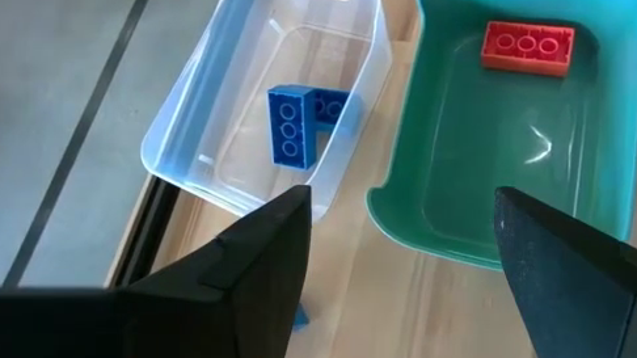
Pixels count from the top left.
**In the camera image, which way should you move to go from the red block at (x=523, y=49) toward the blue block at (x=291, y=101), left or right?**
left

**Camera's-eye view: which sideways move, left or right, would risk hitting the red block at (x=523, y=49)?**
right

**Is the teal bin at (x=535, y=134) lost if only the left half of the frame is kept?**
yes

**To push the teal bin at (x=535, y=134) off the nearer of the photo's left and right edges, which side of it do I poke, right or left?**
left

